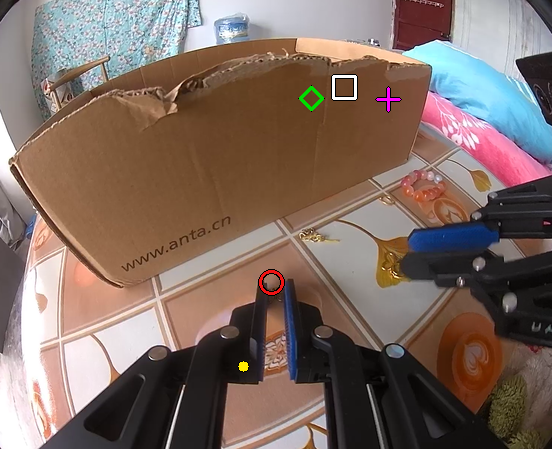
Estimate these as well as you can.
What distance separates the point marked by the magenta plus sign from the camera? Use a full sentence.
Measured from the camera, the point marked by the magenta plus sign is 13.6 centimeters away.
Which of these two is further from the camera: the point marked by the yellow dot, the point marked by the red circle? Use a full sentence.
Of the point marked by the yellow dot and the point marked by the red circle, the one farther from the camera is the point marked by the red circle.
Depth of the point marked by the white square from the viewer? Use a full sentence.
The estimated depth of the point marked by the white square from the camera is 11.0 centimeters.
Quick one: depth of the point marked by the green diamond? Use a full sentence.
Judging by eye, the point marked by the green diamond is 10.7 centimeters from the camera.
